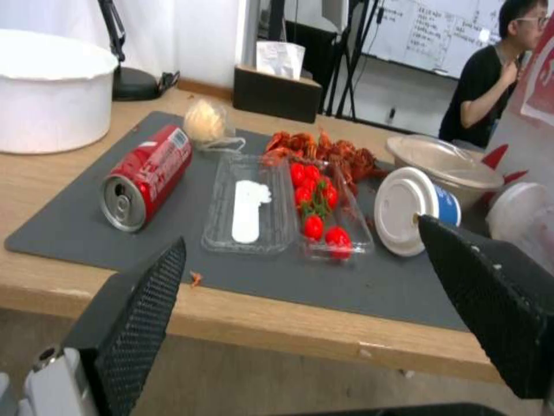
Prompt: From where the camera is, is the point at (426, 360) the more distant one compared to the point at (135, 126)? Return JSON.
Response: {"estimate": false}

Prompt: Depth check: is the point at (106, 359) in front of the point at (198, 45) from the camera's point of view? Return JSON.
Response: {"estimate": true}

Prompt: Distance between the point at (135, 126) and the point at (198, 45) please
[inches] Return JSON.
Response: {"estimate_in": 12.3}

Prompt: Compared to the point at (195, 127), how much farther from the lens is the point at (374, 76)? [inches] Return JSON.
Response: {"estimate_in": 91.7}

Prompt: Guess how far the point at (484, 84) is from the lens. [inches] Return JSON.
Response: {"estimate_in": 66.8}

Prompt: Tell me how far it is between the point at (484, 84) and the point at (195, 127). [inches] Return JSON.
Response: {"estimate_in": 74.8}

